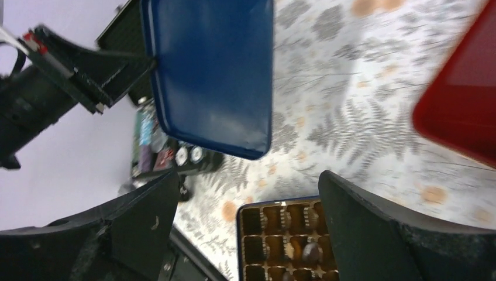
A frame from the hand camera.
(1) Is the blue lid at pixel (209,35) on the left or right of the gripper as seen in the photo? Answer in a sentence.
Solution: Horizontally, the blue lid is offset from the gripper to the left.
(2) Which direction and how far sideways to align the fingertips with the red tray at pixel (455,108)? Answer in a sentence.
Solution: The side offset from the fingertips to the red tray works out to 23.8cm to the right.
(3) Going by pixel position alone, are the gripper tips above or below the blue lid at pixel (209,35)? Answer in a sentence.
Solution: In the photo, the gripper tips are below the blue lid at pixel (209,35).
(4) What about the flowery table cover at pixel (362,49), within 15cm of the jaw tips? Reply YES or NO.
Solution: NO
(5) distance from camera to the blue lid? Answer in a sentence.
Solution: The range from the camera to the blue lid is 27.0cm.
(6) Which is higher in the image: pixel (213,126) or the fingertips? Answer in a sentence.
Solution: In the image, pixel (213,126) appears higher than the fingertips.
